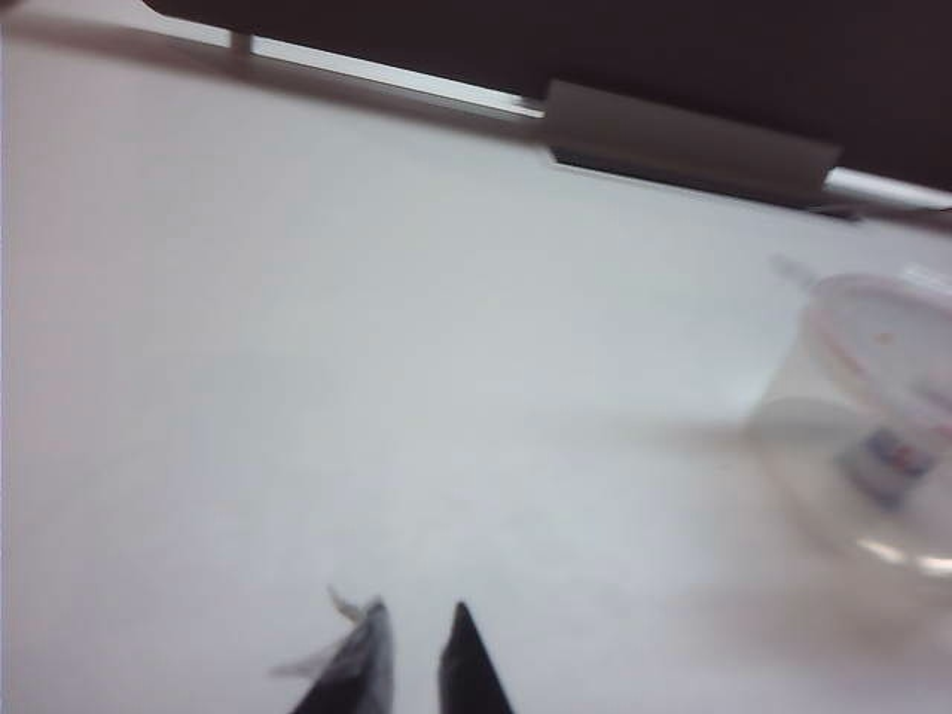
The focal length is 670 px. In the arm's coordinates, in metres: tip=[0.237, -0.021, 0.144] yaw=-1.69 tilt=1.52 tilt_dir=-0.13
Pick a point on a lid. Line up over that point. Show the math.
Lid: at (878, 330)
Spot straight below the gripper: below the image
Offset right in the image: about 0.234 m
Offset up in the image: about 0.261 m
Image right, in the arm's axes = (cos(yaw), sin(yaw)) = (cos(-1.69), sin(-1.69)) = (-0.119, -0.993)
Image up, in the arm's axes = (-sin(yaw), cos(yaw)) = (0.993, -0.119)
Move = offset right * image right + offset up * image up = 0.234 * (-0.119, -0.993) + 0.261 * (0.993, -0.119) = (0.231, -0.263) m
New position = tip + move = (0.237, -0.021) + (0.231, -0.263) = (0.468, -0.284) m
Length of the move = sqrt(0.231^2 + (-0.263)^2) = 0.350 m
Lined up before the move (within 0.02 m)? 0.350 >= 0.02, so no
